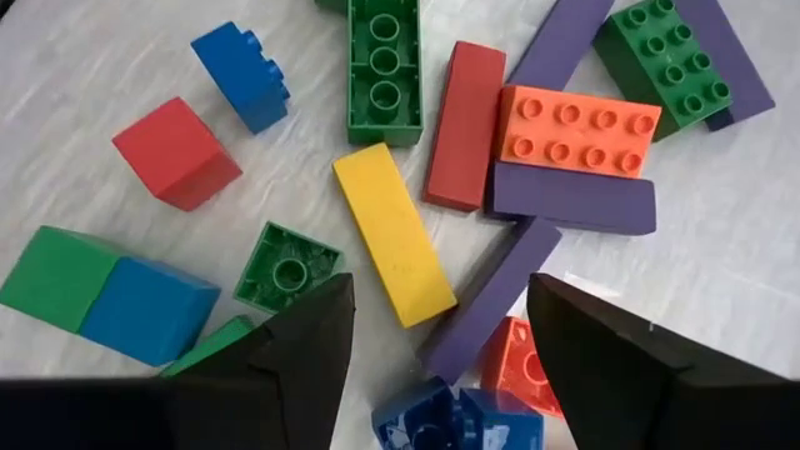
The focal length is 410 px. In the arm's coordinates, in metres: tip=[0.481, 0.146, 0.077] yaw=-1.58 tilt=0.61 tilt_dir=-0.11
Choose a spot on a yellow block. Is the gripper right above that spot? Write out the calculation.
Yellow block: at (393, 234)
Where the gripper would land: (414, 307)
Error right in the image: about -0.009 m
Error up in the image: about 0.030 m
Image right, in the arm's axes = (cos(yaw), sin(yaw)) = (cos(-1.58), sin(-1.58)) = (-0.009, -1.000)
Image up, in the arm's axes = (-sin(yaw), cos(yaw)) = (1.000, -0.009)
Move = error right * image right + error up * image up = -0.009 * (-0.009, -1.000) + 0.030 * (1.000, -0.009) = (0.030, 0.009) m
Goal = tip + move = (0.481, 0.146) + (0.030, 0.009) = (0.511, 0.155) m
Distance to move = sqrt(0.030^2 + 0.009^2) = 0.031 m
Lined up (within 0.02 m)? 0.031 >= 0.02, so no
